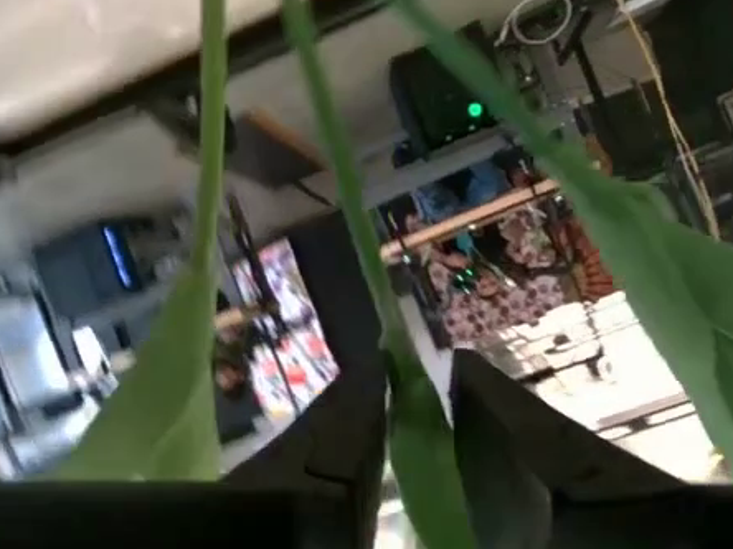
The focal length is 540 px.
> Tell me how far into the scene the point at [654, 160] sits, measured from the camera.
289 cm
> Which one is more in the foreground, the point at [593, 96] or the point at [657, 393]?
The point at [593, 96]
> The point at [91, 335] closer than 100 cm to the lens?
No
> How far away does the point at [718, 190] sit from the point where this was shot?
281 cm
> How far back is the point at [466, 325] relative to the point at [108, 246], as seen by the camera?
46 cm
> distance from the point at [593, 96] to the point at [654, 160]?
49 cm
